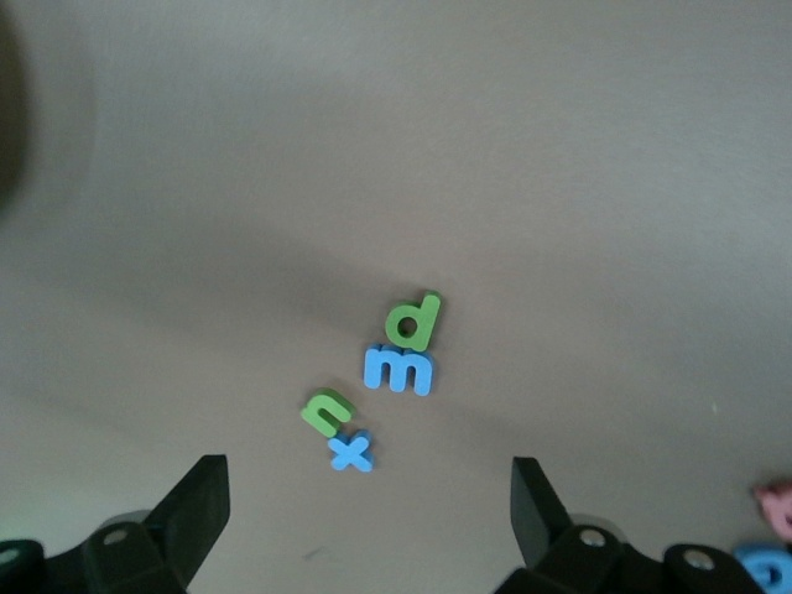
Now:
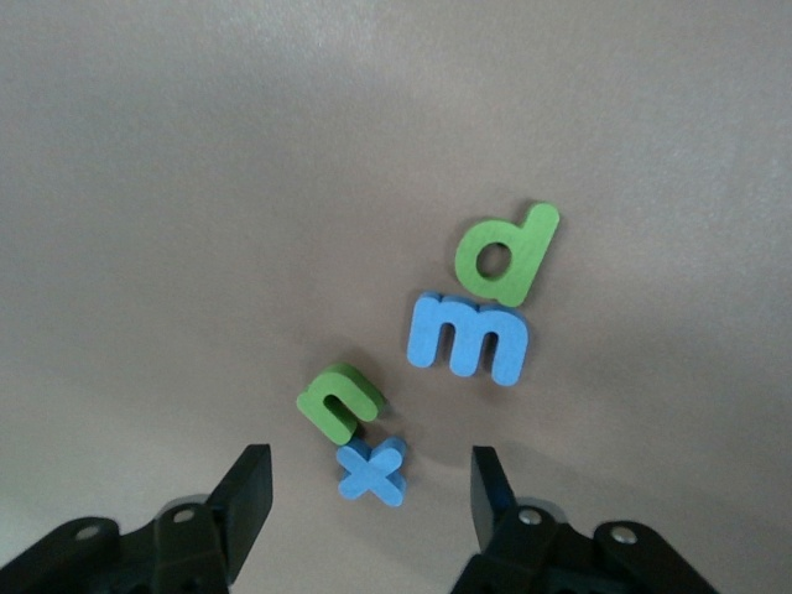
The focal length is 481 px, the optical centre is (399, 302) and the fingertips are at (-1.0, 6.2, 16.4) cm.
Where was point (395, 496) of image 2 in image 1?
[367, 466]
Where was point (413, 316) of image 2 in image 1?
[365, 359]
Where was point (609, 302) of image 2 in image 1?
[477, 345]
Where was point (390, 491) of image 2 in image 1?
[363, 463]
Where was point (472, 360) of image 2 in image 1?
[402, 382]
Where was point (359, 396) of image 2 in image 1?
[339, 408]
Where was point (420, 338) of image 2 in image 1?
[370, 372]
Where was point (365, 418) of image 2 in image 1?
[344, 420]
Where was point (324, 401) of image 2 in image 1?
[318, 412]
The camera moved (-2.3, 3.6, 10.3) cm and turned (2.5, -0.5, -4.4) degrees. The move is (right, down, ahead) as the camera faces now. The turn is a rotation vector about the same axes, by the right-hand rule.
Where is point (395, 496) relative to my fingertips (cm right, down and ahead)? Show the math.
Match in image 1: (367, 466)
Lens distortion: small
With the camera's turn undone = (367, 466) rotated by (-2.5, 0.5, 4.4) degrees = (357, 487)
Parallax in x = 357 - 395 = -38 px
Pixels from centre = 357 - 399 = -42 px
Depth = (focal length * move right - pixels from centre * move ahead) / parallax = (481 * (-2.3) - (-42) * 10.3) / (-38) = (-1106.3 - (-432.6)) / (-38) = -673.7 / (-38) = 17.7 cm
Right of the camera = (x - centre x) * depth / focal length = (395 - 399) * 17.7 / 481 = -0.1 cm
Down from the camera = (y - centre y) * depth / focal length = (496 - 302) * 17.7 / 481 = 7.1 cm
From the fingertips = (right, down, depth) - fingertips = (-0.1, 7.1, 17.7) - (-1.0, 6.2, 16.4) = (0.9, 0.9, 1.3) cm
If I closed now, would that point be between the fingertips? maybe
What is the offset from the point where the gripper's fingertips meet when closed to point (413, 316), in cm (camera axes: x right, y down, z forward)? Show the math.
Match in image 1: (365, 359)
Lens distortion: small
With the camera's turn undone = (365, 359) rotated by (-2.5, 0.5, 4.4) degrees = (364, 378)
Parallax in y = 378 - 316 = 62 px
Pixels from centre = 378 - 302 = 76 px
Depth = (focal length * move down - pixels from centre * move ahead) / parallax = (481 * 3.6 - 76 * 10.3) / 62 = (1731.6 - 782.8) / 62 = 948.8 / 62 = 15.3 cm
Right of the camera = (x - centre x) * depth / focal length = (413 - 399) * 15.3 / 481 = 0.4 cm
Down from the camera = (y - centre y) * depth / focal length = (316 - 302) * 15.3 / 481 = 0.4 cm
From the fingertips = (right, down, depth) - fingertips = (0.4, 0.4, 15.3) - (-1.0, 6.2, 16.4) = (1.4, -5.8, -1.1) cm
If I closed now, would that point be between the fingertips? no
